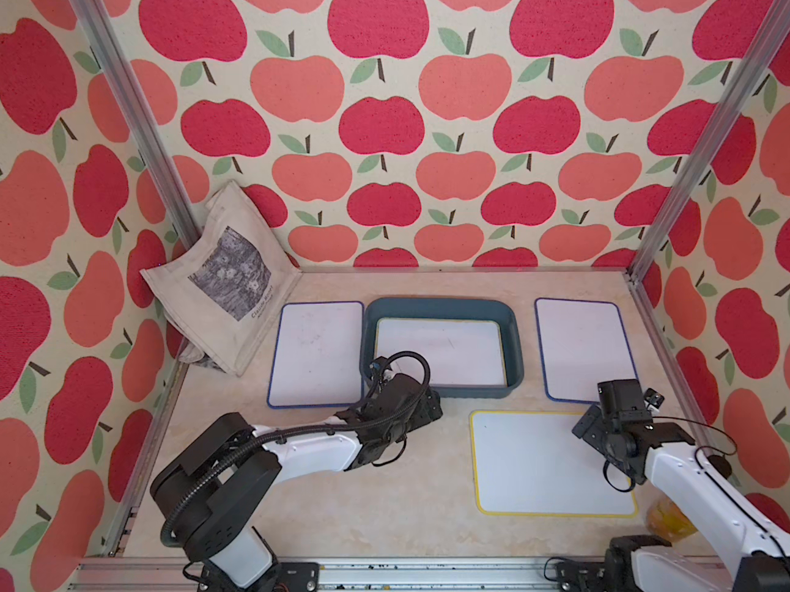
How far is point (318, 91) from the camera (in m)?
0.92
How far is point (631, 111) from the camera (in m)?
0.95
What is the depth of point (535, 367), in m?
1.04
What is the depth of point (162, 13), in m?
0.80
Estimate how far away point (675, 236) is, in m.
1.13
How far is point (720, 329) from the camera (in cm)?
95.0
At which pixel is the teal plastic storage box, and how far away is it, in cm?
(457, 308), 106.8 cm
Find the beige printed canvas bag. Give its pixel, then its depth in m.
(221, 298), 1.041 m
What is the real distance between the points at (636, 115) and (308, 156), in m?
0.72
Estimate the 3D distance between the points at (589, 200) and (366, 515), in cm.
88.7
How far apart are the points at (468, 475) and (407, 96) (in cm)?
77.9
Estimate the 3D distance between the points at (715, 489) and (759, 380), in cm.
45.6
